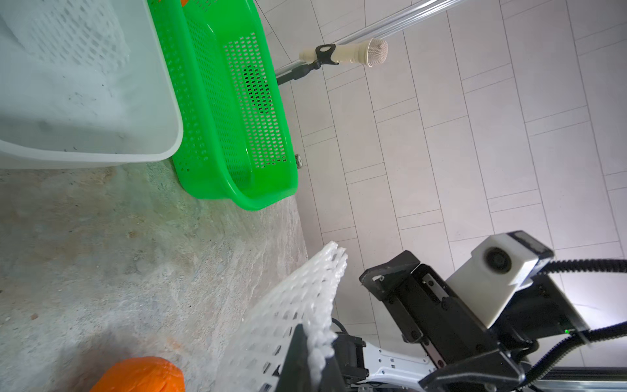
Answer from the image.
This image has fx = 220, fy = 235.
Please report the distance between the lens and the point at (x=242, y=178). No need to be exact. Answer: approximately 429 mm
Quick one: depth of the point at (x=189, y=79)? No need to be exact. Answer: approximately 220 mm
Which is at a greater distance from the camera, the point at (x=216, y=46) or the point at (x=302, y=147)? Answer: the point at (x=302, y=147)
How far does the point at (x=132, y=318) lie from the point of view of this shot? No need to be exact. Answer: approximately 208 mm
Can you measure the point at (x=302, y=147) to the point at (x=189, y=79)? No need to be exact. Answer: approximately 563 mm
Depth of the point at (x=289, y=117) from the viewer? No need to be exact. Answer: approximately 769 mm
